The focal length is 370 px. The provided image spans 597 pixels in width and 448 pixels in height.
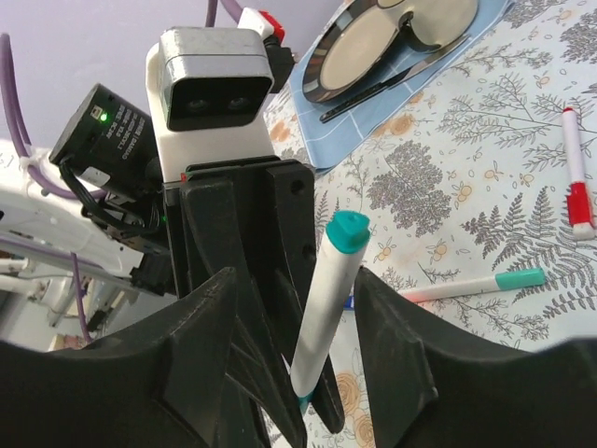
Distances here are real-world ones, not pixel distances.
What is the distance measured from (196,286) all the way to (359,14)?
0.60m

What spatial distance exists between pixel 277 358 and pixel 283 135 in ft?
1.87

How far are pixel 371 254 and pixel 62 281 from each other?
1454 millimetres

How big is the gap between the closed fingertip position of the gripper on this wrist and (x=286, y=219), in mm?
33

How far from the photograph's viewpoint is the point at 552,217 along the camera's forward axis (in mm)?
272

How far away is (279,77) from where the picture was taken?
0.529 feet

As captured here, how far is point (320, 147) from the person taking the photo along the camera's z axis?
54.7 cm

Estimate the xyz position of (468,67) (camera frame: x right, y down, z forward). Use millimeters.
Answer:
(187, -176, 399)

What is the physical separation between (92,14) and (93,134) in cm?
61.1

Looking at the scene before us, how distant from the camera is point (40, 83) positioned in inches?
26.75

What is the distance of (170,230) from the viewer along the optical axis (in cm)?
17.7

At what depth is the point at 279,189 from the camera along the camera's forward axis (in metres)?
0.17

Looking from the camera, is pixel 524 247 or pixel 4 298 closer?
pixel 524 247

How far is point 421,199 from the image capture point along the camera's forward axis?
0.37m

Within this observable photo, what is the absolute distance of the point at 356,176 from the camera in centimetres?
46.6

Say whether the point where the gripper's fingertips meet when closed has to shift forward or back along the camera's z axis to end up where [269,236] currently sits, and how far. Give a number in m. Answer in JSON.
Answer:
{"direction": "forward", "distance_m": 0.033}

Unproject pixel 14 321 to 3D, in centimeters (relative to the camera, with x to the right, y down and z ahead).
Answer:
(-193.9, 63.7, 247.0)

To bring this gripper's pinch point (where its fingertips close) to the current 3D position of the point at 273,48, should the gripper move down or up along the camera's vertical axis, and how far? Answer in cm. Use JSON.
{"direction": "up", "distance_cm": 9.5}

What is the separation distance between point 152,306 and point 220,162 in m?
0.74

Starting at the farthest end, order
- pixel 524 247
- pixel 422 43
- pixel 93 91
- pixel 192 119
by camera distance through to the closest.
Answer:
pixel 422 43
pixel 524 247
pixel 93 91
pixel 192 119

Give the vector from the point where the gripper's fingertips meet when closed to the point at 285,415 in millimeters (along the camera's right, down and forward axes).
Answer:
(-4, 59, 3)

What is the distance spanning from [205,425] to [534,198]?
309 mm

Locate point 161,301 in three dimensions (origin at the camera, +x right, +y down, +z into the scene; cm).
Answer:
(-29.6, 15.8, 79.0)

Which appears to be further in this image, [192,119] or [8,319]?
[8,319]

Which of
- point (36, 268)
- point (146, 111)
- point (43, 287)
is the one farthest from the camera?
point (43, 287)

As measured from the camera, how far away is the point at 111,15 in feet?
2.16

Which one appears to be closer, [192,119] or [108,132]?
[192,119]
